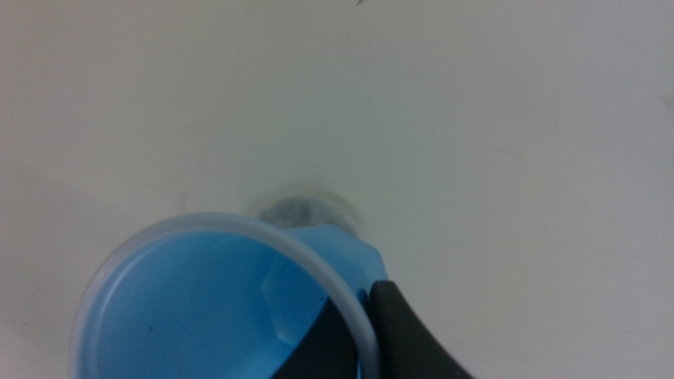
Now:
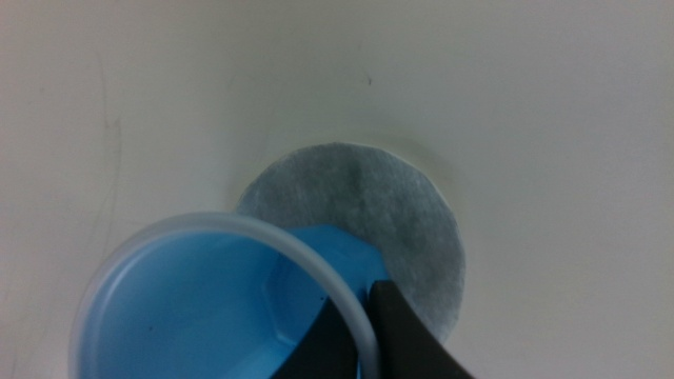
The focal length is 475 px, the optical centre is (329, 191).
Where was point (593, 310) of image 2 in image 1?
[428, 283]
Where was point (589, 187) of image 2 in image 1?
[420, 222]
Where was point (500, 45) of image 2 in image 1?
[375, 157]
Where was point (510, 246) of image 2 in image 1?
[385, 252]
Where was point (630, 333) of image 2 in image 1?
[447, 294]
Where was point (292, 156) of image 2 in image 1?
[278, 212]
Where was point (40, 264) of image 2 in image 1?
hidden
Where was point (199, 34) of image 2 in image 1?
[233, 155]
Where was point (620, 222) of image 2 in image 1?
[436, 238]
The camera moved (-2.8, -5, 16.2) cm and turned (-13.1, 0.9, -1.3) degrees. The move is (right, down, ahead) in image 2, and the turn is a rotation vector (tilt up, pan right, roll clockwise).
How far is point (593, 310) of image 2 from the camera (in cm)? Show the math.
Same point in image 1: (428, 283)
Lens distortion: small
With the camera's turn undone = (428, 283) rotated by (13.1, -0.9, 1.3) degrees = (418, 175)
Disparity in x = 418 - 593 = -175 px
Pixels from centre = 418 - 329 = 89 px
Depth = (focal length · move right - pixels from centre · move ahead) / disparity = (475 · (-2.8) - 89 · 16.2) / (-175) = (-1330 - 1441.8) / (-175) = -2771.8 / (-175) = 15.8 cm
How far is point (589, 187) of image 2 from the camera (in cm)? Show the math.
Same point in image 1: (420, 222)
Lens distortion: small
With the camera's turn undone = (420, 222) rotated by (13.1, -0.9, 1.3) degrees = (414, 115)
Disparity in x = 414 - 589 = -175 px
Pixels from centre = 414 - 329 = 85 px
Depth = (focal length · move right - pixels from centre · move ahead) / disparity = (475 · (-2.8) - 85 · 16.2) / (-175) = (-1330 - 1377) / (-175) = -2707 / (-175) = 15.5 cm
